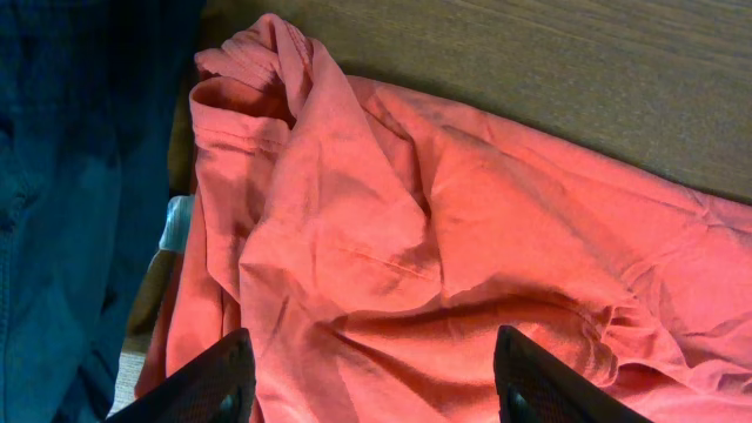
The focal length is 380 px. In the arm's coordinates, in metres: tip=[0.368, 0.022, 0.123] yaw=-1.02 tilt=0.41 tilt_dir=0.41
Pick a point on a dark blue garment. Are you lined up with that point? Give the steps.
Dark blue garment: pixel (71, 176)
Spot straight below the gripper: (360, 263)
Gap right in the picture ≈ -0.120 m
Gap up in the picture ≈ 0.043 m
Picture right, in the arm's axes = (cos(yaw), sin(yaw)) = (cos(-1.02), sin(-1.02)) = (0.523, -0.852)
Picture up, in the arm's axes = (-sin(yaw), cos(yaw)) = (0.852, 0.523)
Move = gap right × picture right + gap up × picture up = -0.120 × (0.523, -0.852) + 0.043 × (0.852, 0.523) = (-0.026, 0.125) m
Target = tip + move = (0.368, 0.022) + (-0.026, 0.125) = (0.342, 0.147) m
Length of the move = √((-0.026)² + 0.125²) = 0.128 m
Lined up (within 0.02 m)? 0.128 ≥ 0.02, so no
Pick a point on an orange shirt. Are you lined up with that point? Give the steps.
Orange shirt: pixel (388, 236)
Spot straight below the gripper: (360, 263)
Gap right in the picture ≈ 0.015 m
Gap up in the picture ≈ 0.014 m
Picture right, in the arm's axes = (cos(yaw), sin(yaw)) = (cos(-1.02), sin(-1.02)) = (0.523, -0.852)
Picture up, in the arm's axes = (-sin(yaw), cos(yaw)) = (0.852, 0.523)
Move = gap right × picture right + gap up × picture up = 0.015 × (0.523, -0.852) + 0.014 × (0.852, 0.523) = (0.020, -0.005) m
Target = tip + move = (0.368, 0.022) + (0.020, -0.005) = (0.388, 0.017) m
Length of the move = √(0.020² + (-0.005)²) = 0.021 m
Lined up (within 0.02 m)? 0.021 ≥ 0.02, so no
